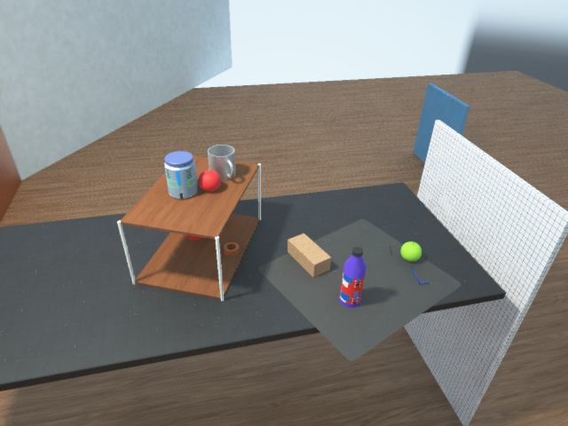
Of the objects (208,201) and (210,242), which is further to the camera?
(210,242)

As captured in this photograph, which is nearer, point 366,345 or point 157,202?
point 366,345

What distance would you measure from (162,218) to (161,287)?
242mm

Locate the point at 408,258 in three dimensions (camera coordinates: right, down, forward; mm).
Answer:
(418, 153, 1397)

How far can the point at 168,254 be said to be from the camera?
1415 millimetres

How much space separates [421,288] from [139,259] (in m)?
0.93

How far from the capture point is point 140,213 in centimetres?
120.7

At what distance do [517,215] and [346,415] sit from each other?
43.60 inches

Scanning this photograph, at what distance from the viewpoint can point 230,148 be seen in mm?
1378

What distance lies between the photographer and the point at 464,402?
176.7 cm

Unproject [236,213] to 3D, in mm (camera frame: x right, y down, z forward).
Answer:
(-186, 2, 1636)

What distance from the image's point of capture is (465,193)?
1.60m

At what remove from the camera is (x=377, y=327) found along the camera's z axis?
46.68 inches

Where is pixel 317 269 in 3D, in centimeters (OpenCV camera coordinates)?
(10.7, 18.1, 133.7)

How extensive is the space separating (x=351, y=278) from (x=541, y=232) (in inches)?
24.02

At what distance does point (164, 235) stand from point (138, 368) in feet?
2.81

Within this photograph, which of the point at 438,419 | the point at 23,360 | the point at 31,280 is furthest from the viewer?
the point at 438,419

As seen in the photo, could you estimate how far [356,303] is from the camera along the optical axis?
1.24 m

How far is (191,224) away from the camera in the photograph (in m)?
1.17

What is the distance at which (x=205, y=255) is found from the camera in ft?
4.64

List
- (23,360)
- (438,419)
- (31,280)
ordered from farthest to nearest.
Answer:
(438,419), (31,280), (23,360)

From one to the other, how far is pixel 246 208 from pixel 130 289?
22.10 inches
